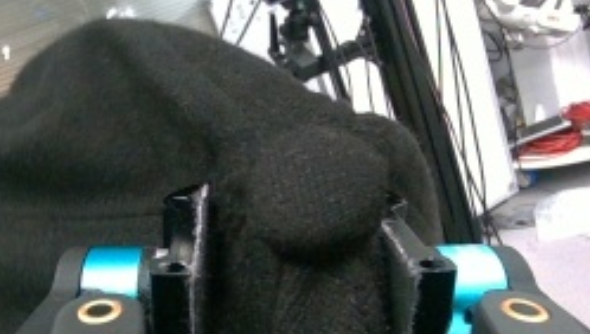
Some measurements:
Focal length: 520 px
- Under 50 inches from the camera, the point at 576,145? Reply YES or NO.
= NO
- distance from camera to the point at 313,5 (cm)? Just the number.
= 108.3
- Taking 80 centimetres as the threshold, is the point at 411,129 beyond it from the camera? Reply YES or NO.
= YES
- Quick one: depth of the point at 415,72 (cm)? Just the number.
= 120.7
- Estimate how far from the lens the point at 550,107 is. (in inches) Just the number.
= 108.6
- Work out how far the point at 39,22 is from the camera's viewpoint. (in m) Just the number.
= 2.029
